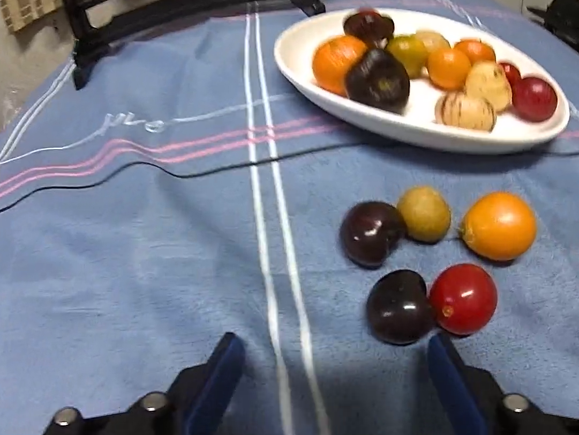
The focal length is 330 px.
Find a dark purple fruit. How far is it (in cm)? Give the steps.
Location: (374, 226)
Opposite edges: (349, 257), (390, 205)
Size in the image = √((390 - 349)² + (257 - 205)²) = 66 px
Real size ≈ 3.1 cm
Depth = focal length × real size / size in the image = 330 × 3.1 / 66 = 15.5 cm
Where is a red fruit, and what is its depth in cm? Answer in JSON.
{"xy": [463, 296], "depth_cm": 12.5}
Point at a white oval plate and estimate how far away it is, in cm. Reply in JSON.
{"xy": [415, 126], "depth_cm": 16.6}
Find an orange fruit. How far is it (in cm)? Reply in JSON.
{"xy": [499, 228], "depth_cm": 14.3}
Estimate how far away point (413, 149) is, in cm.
20.5
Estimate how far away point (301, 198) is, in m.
0.18
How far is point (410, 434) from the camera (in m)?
0.11
